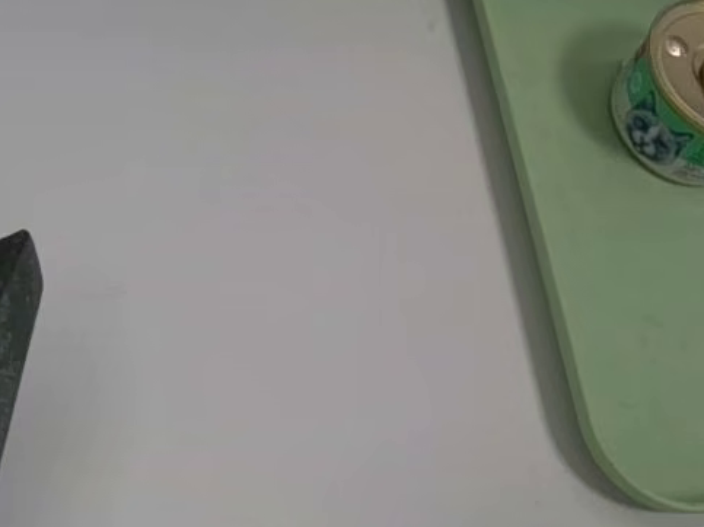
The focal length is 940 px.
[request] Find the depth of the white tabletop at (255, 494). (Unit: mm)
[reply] about 280 mm
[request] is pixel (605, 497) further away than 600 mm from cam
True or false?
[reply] false
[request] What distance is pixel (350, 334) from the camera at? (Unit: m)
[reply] about 0.311 m
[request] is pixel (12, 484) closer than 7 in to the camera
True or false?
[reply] false
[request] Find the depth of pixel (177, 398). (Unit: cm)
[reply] about 28.7 cm
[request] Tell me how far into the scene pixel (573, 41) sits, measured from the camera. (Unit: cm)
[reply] about 38.8 cm
